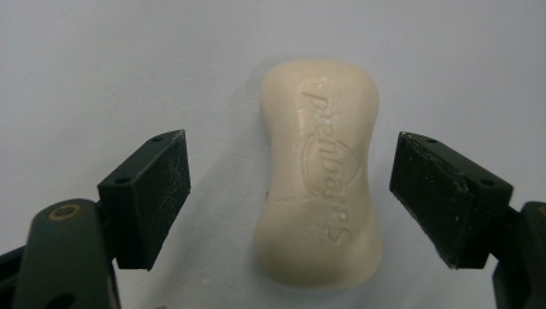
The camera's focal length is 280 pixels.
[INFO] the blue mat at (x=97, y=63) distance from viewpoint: 137 mm
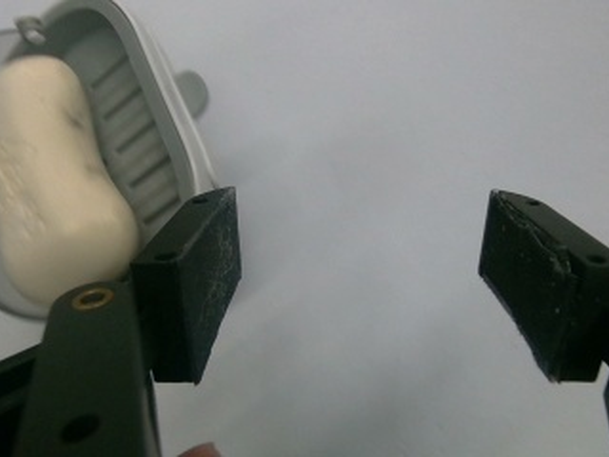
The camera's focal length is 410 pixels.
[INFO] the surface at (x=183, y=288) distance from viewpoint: 78 mm
